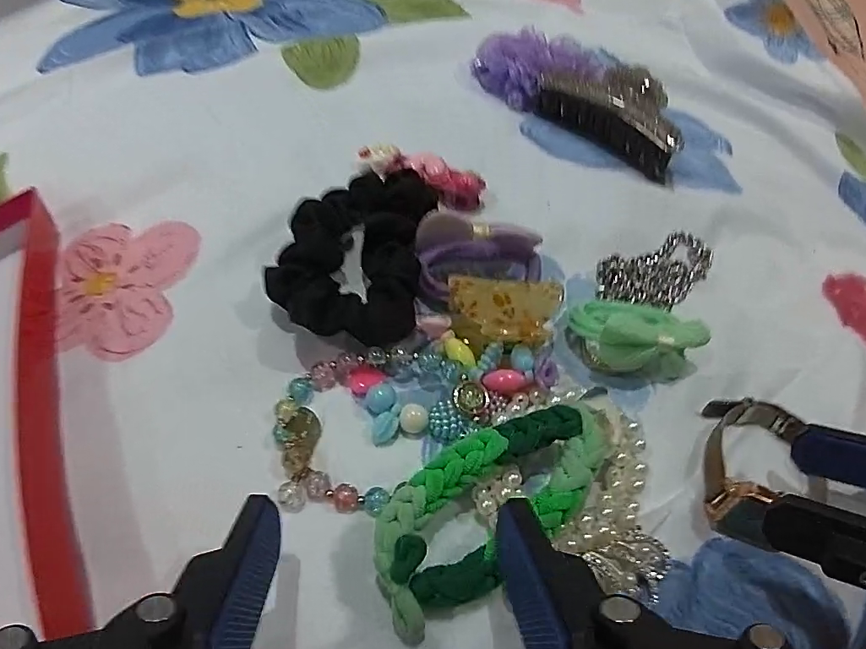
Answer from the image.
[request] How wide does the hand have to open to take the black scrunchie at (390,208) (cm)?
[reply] 4.5 cm
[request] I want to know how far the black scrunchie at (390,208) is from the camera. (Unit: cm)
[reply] 18.9 cm
